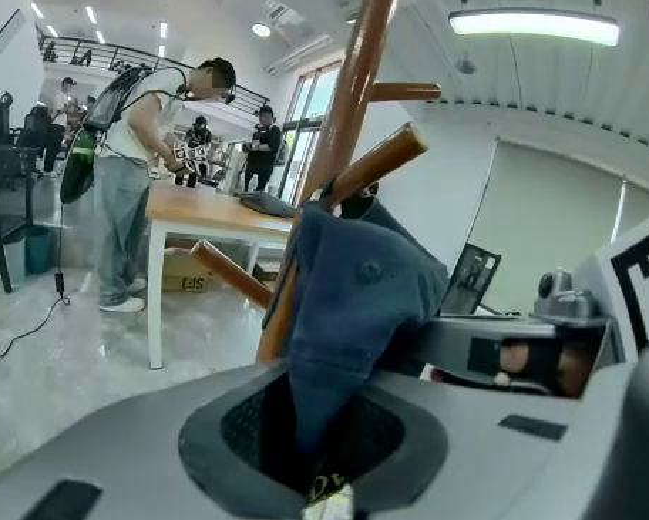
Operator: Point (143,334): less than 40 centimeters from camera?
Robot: no
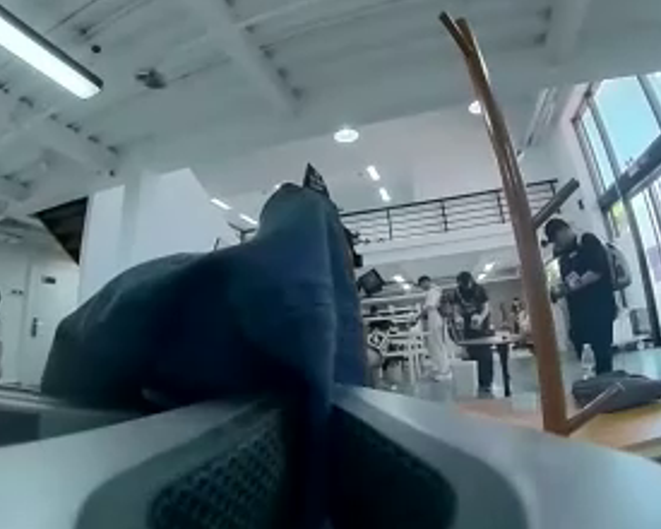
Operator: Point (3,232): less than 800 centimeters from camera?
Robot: yes
